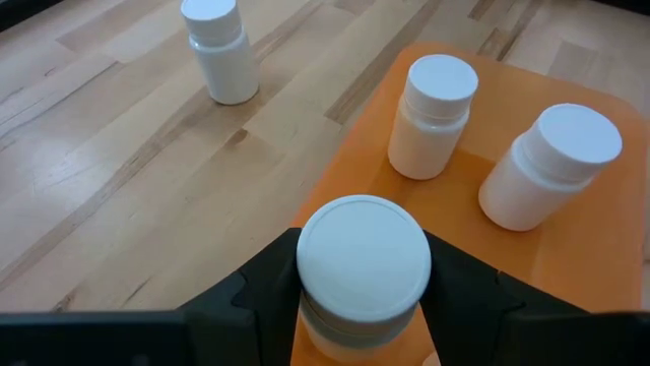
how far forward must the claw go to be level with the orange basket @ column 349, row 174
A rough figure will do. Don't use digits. Twelve centimetres
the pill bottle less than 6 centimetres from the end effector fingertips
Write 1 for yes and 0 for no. 1
